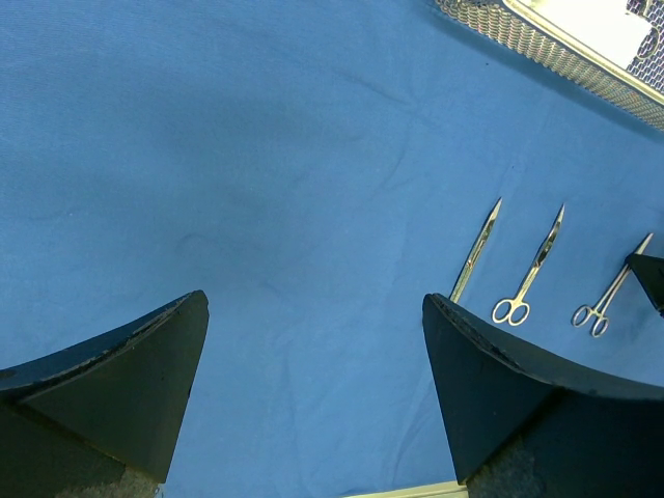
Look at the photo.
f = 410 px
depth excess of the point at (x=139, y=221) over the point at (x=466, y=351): 14.6 cm.
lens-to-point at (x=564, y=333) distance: 48.3 cm.
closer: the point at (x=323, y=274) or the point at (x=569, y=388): The point at (x=569, y=388).
